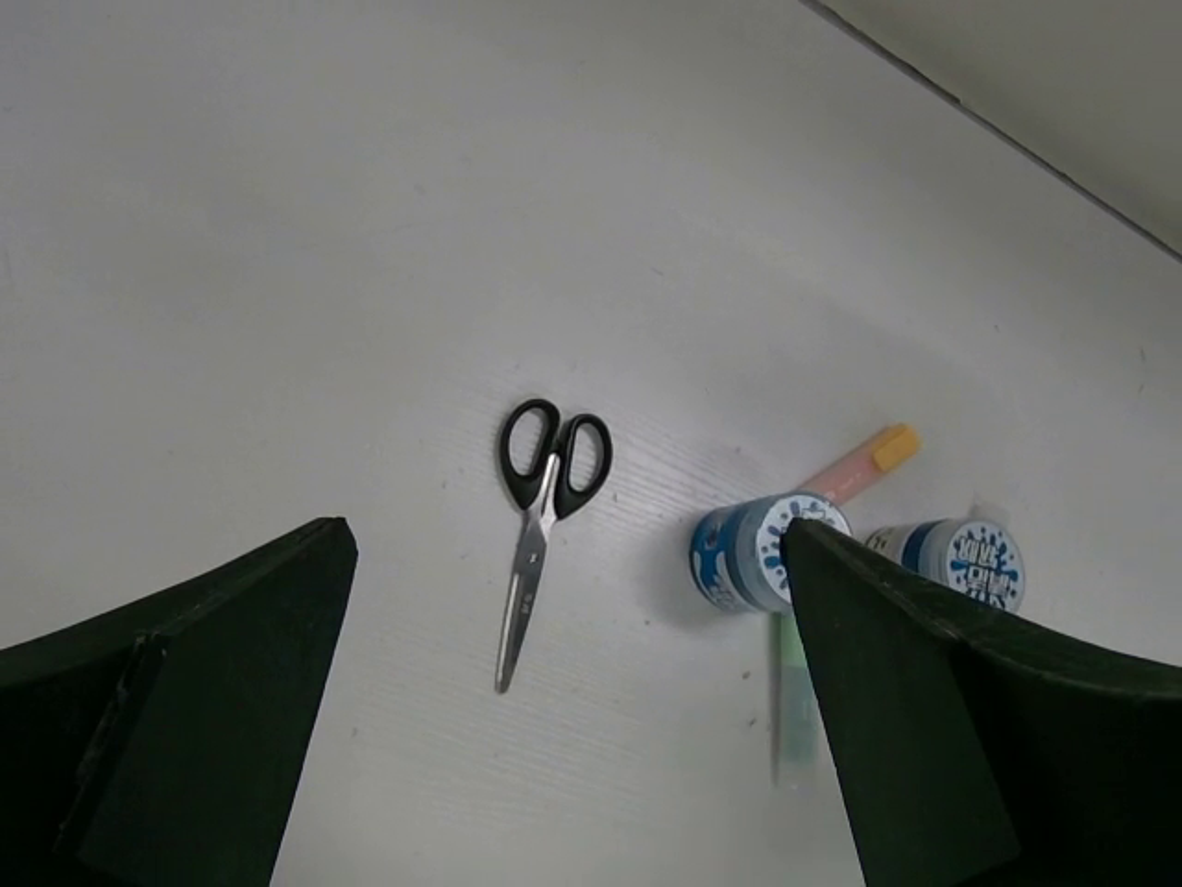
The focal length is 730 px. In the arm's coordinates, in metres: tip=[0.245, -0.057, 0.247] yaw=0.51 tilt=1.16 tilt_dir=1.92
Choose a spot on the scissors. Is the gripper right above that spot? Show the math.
Scissors: at (534, 542)
Going straight down, the gripper lands at: (421, 590)
Error right in the picture ≈ 0.059 m
Error up in the picture ≈ 0.027 m
Picture right, in the arm's axes = (cos(yaw), sin(yaw)) = (cos(0.51), sin(0.51)) = (0.873, 0.488)
Picture up, in the arm's axes = (-sin(yaw), cos(yaw)) = (-0.488, 0.873)
Move = error right × picture right + error up × picture up = 0.059 × (0.873, 0.488) + 0.027 × (-0.488, 0.873) = (0.038, 0.052) m
Target = tip + move = (0.245, -0.057) + (0.038, 0.052) = (0.283, -0.005) m
Length of the move = √(0.038² + 0.052²) = 0.064 m
Lined up (within 0.02 m)? 0.064 ≥ 0.02, so no
